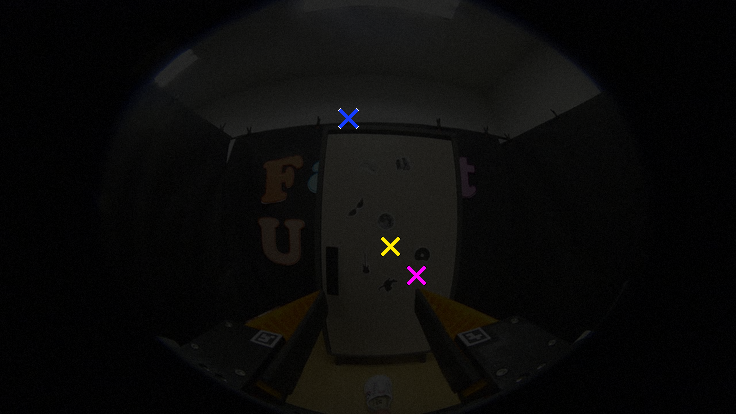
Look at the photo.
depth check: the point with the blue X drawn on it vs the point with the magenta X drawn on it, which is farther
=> the point with the blue X drawn on it
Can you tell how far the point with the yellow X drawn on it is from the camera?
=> 435 mm
